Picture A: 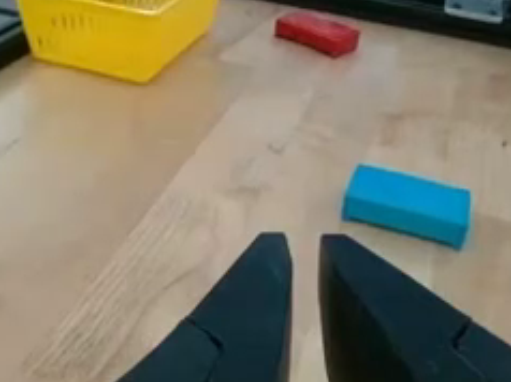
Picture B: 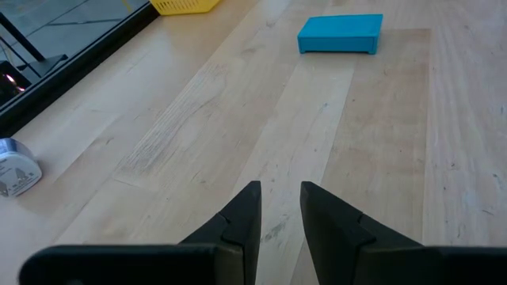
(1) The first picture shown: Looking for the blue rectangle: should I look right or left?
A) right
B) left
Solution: A
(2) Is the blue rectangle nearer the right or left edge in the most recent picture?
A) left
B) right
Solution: B
